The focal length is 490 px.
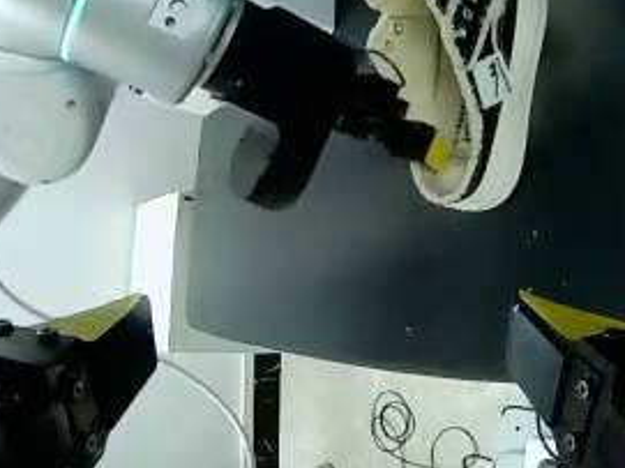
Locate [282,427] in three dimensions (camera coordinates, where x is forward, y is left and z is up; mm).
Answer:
(1864, 125, -792)

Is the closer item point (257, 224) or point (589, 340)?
point (589, 340)

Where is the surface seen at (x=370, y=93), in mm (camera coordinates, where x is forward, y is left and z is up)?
(285, -35, 85)

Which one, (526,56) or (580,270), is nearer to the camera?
(580,270)

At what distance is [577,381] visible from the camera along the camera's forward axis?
7.9cm

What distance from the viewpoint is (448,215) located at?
0.40 meters

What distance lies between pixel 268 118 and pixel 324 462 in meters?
1.64

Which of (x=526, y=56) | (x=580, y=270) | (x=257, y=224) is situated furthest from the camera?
(x=257, y=224)

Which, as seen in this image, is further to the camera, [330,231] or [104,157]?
[104,157]

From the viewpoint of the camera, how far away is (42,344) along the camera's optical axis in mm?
84

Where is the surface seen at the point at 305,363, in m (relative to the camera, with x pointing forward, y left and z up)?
(1.784, 0.029, -0.487)

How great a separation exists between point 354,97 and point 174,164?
1.53 m

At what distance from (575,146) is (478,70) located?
9.0 cm

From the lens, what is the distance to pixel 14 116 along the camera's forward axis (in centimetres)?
24.6

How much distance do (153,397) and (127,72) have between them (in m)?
1.66

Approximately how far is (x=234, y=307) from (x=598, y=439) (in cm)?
64.5

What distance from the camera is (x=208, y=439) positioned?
179.0cm

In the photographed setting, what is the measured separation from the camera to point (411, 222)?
0.43 meters

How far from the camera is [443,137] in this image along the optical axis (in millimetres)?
361

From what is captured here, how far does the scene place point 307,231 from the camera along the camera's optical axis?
0.56 meters

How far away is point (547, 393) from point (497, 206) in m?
0.29

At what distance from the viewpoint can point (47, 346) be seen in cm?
8.3

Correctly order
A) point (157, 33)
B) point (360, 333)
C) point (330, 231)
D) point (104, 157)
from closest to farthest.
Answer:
point (157, 33) → point (360, 333) → point (330, 231) → point (104, 157)
